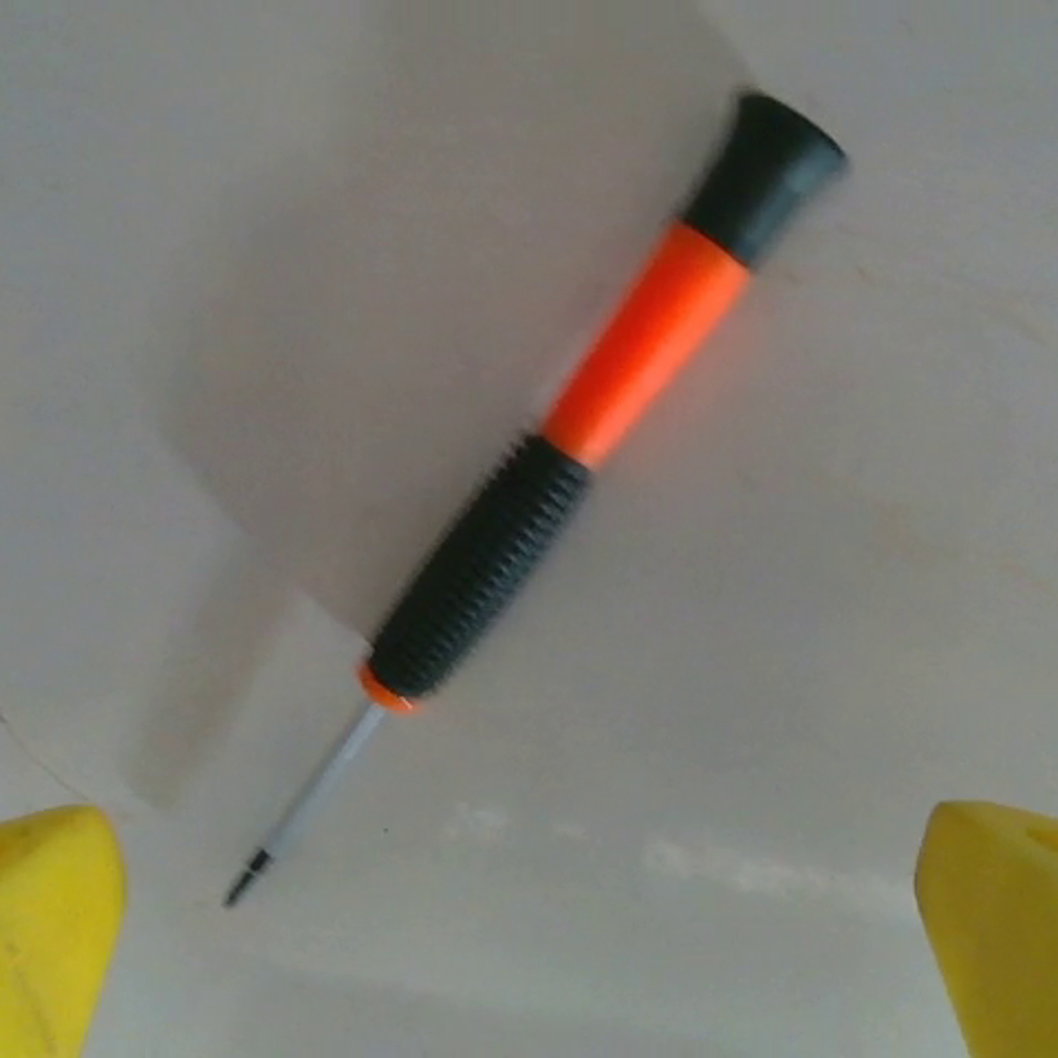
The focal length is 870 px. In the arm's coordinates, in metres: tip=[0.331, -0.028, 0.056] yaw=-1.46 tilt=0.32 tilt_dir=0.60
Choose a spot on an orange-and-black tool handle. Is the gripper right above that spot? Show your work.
Orange-and-black tool handle: pixel (774, 159)
Where the gripper would land: (557, 715)
Offset right in the image ≈ 0.027 m
Offset up in the image ≈ 0.074 m
Image right, in the arm's axes = (cos(yaw), sin(yaw)) = (cos(-1.46), sin(-1.46)) = (0.111, -0.994)
Image up, in the arm's axes = (-sin(yaw), cos(yaw)) = (0.994, 0.111)
Move = offset right * image right + offset up * image up = 0.027 * (0.111, -0.994) + 0.074 * (0.994, 0.111) = (0.077, -0.019) m
Target = tip + move = (0.331, -0.028) + (0.077, -0.019) = (0.408, -0.047) m
Distance to move = sqrt(0.077^2 + (-0.019)^2) = 0.079 m
Lined up (within 0.02 m)? 0.079 >= 0.02, so no
